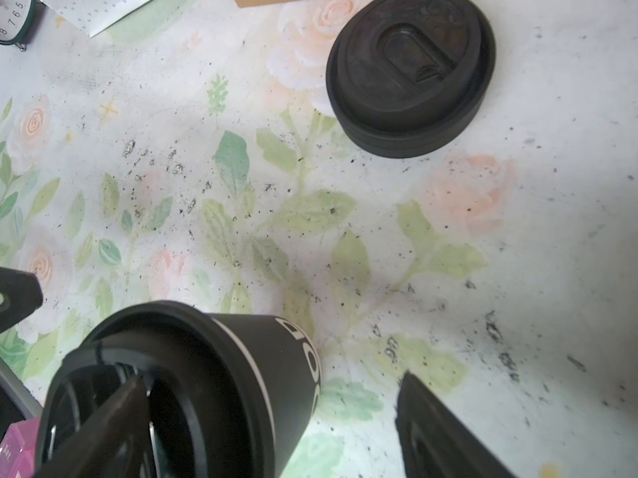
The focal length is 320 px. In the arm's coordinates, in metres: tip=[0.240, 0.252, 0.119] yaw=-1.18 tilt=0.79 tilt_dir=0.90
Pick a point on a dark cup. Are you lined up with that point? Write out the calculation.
Dark cup: at (229, 370)
Going straight down, the gripper lands at: (357, 333)
Error right in the image ≈ -0.015 m
Error up in the image ≈ 0.003 m
Image right, in the arm's axes = (cos(yaw), sin(yaw)) = (cos(-1.18), sin(-1.18)) = (0.381, -0.925)
Image up, in the arm's axes = (-sin(yaw), cos(yaw)) = (0.925, 0.381)
Move = error right × image right + error up × image up = -0.015 × (0.381, -0.925) + 0.003 × (0.925, 0.381) = (-0.003, 0.015) m
New position = tip + move = (0.240, 0.252) + (-0.003, 0.015) = (0.237, 0.267) m
Length of the move = √((-0.003)² + 0.015²) = 0.015 m
Lined up (within 0.02 m)? 0.015 < 0.02, so yes
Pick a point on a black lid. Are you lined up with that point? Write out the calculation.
Black lid: at (410, 67)
Going straight down, the gripper lands at: (357, 333)
Error right in the image ≈ 0.041 m
Error up in the image ≈ 0.133 m
Image right, in the arm's axes = (cos(yaw), sin(yaw)) = (cos(-1.18), sin(-1.18)) = (0.381, -0.925)
Image up, in the arm's axes = (-sin(yaw), cos(yaw)) = (0.925, 0.381)
Move = error right × image right + error up × image up = 0.041 × (0.381, -0.925) + 0.133 × (0.925, 0.381) = (0.139, 0.013) m
New position = tip + move = (0.240, 0.252) + (0.139, 0.013) = (0.379, 0.265) m
Length of the move = √(0.139² + 0.013²) = 0.140 m
Lined up (within 0.02 m)? 0.140 ≥ 0.02, so no
